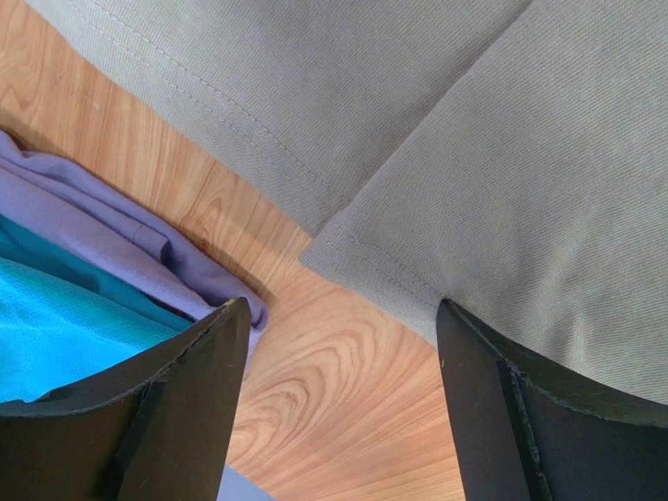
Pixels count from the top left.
Looking at the point at (204, 172) and the point at (350, 96), the camera sits closer to the point at (350, 96).
Measured point to point, the point at (395, 88) and the point at (10, 268) are 0.144 meters apart.
The camera sees the point at (600, 66) at a depth of 0.094 meters.
The distance between the lens and the point at (512, 454) is 0.080 meters.
The point at (538, 287) is at a depth of 0.128 meters.
From where the picture was taken, the point at (395, 88) is about 0.115 meters away.
Going straight from the point at (600, 66) to the point at (204, 172) covers 0.125 meters.
As the crow flies, the point at (512, 454) to the point at (538, 287) is 0.060 meters.
